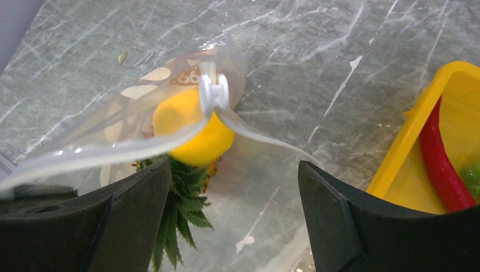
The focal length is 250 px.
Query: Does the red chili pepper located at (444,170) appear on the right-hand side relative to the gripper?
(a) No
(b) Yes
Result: b
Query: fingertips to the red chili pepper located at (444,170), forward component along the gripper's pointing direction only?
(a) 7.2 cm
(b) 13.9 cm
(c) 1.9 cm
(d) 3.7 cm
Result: a
